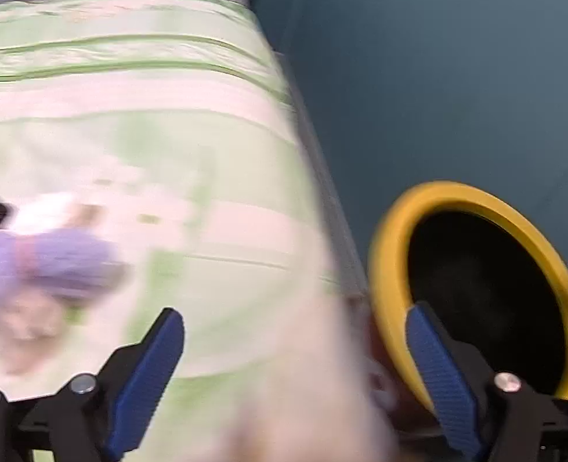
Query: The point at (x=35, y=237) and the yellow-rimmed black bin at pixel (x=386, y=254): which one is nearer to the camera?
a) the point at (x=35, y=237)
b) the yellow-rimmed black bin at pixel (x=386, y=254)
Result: a) the point at (x=35, y=237)
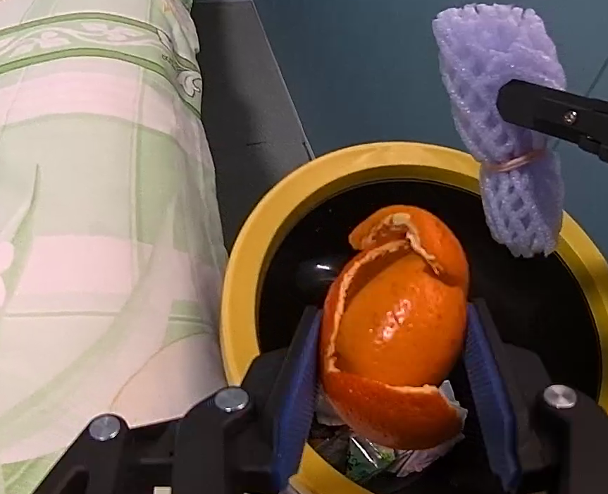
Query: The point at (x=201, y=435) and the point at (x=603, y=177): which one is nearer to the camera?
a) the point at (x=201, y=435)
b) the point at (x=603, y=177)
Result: a) the point at (x=201, y=435)
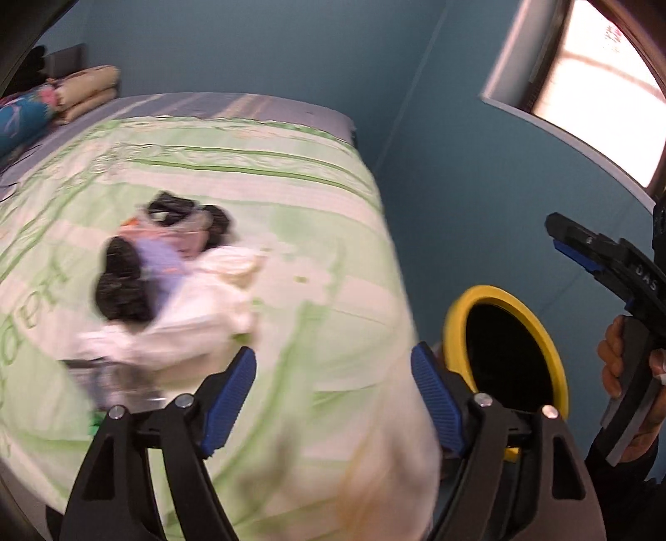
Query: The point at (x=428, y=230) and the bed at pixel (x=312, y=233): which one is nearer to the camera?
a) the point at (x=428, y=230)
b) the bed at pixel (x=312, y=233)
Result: b) the bed at pixel (x=312, y=233)
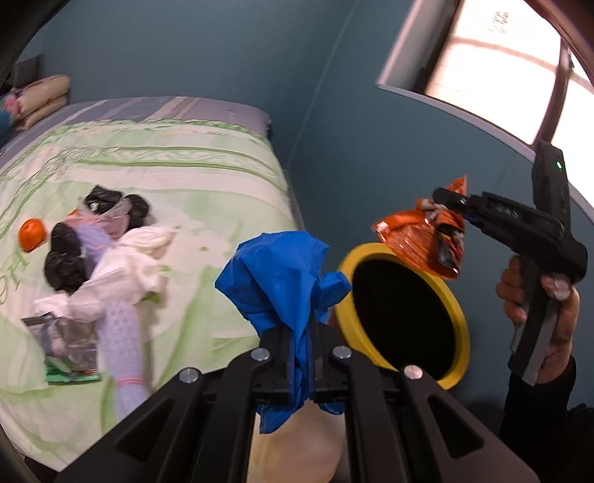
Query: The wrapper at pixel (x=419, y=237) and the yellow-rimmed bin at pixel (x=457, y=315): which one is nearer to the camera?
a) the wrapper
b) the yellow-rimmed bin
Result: a) the wrapper
